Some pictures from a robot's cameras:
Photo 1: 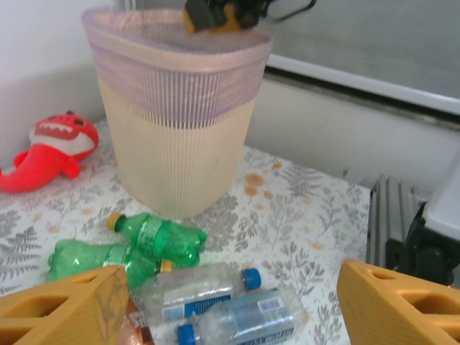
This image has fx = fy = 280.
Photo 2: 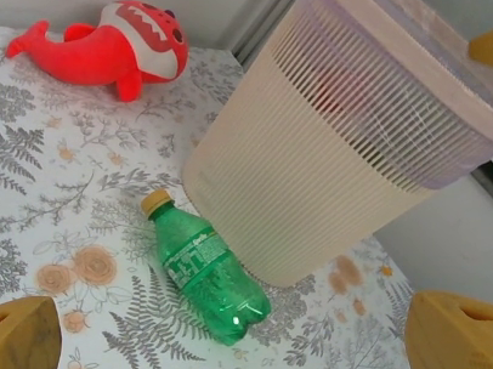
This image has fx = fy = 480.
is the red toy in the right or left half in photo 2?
left
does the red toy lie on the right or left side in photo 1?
left
